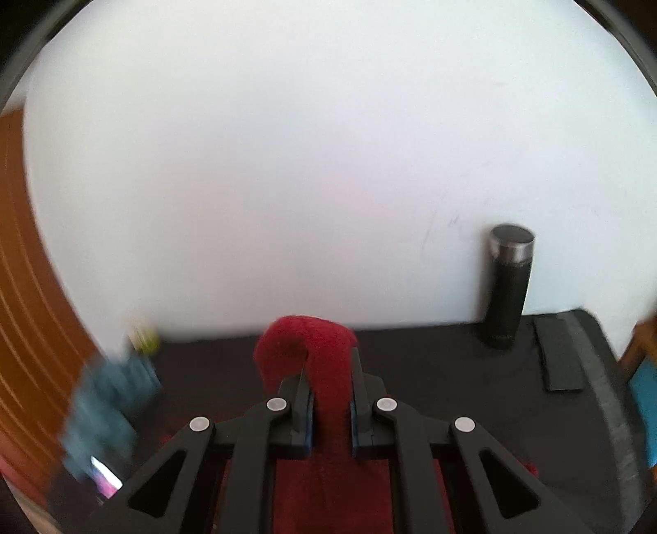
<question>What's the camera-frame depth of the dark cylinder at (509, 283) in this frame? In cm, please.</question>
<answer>29.7 centimetres</answer>
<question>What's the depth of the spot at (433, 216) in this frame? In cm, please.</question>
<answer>32.9 centimetres</answer>
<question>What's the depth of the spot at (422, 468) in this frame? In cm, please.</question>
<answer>4.5 centimetres</answer>
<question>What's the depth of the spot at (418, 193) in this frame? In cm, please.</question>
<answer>31.6 centimetres</answer>
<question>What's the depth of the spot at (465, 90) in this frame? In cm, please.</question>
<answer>21.6 centimetres</answer>
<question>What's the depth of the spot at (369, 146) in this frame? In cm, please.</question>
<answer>29.0 centimetres</answer>
